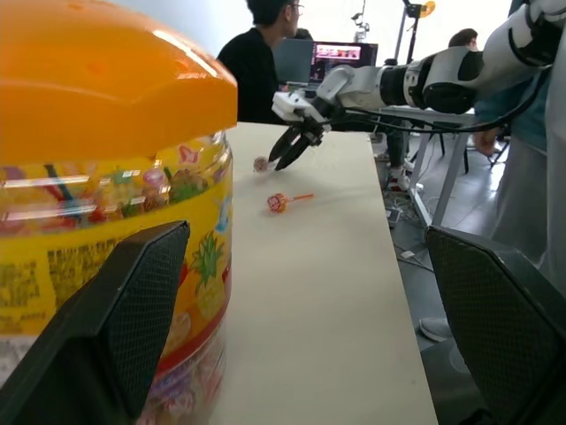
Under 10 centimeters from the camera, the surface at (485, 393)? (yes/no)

yes

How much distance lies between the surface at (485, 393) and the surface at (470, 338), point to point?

11 millimeters

